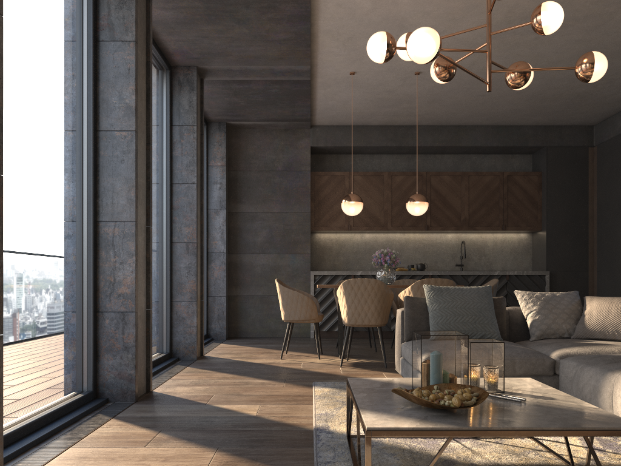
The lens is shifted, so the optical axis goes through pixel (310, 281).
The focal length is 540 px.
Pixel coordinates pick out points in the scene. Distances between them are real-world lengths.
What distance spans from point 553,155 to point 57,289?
7.01m

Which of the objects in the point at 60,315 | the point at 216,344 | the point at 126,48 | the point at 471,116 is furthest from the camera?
the point at 471,116

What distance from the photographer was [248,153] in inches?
304

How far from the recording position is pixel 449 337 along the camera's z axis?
2.23m

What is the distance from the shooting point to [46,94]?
2968mm

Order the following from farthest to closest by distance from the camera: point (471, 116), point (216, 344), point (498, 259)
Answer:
point (498, 259) > point (471, 116) > point (216, 344)

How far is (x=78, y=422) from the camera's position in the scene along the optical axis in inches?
121

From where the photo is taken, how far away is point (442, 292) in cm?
406

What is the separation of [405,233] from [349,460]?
618 centimetres

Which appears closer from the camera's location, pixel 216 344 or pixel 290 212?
pixel 216 344

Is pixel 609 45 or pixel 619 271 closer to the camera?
pixel 609 45

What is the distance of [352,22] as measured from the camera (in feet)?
15.3

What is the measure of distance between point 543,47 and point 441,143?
2595 mm

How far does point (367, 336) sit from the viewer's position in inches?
301

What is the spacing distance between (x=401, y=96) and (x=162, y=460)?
5411 millimetres

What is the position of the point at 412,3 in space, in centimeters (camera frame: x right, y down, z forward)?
(82, -226, 434)

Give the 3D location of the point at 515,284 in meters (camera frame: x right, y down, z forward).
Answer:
(2.93, 0.03, 7.64)

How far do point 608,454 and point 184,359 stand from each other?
403 cm

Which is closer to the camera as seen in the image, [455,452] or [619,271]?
[455,452]

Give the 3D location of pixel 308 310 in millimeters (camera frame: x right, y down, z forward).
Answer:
(-16, 290, 5496)

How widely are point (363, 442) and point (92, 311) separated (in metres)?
2.00

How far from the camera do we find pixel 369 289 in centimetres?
492

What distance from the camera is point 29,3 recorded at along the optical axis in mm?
2783
